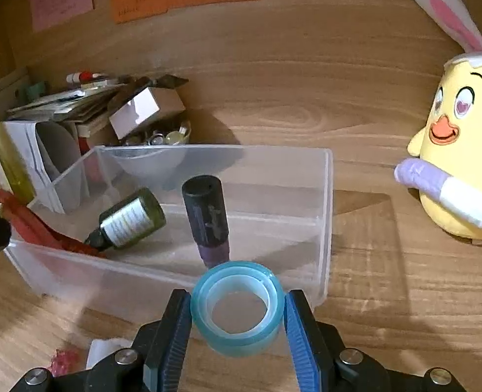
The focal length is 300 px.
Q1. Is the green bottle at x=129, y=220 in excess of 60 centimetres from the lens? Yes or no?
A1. no

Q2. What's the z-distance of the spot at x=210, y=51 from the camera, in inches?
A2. 14.0

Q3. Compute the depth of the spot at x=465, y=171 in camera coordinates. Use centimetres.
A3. 19.4

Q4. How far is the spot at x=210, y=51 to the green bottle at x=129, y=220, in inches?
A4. 9.2

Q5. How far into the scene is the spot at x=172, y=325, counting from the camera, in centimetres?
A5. 8.6

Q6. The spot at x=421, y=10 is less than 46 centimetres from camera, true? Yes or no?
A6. yes

